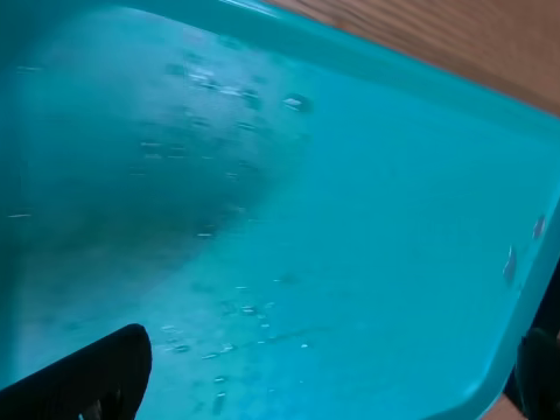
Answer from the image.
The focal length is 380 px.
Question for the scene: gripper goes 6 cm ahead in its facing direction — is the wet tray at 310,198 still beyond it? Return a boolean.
True
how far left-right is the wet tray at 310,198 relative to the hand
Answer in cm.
Around 1.2 cm to the left.
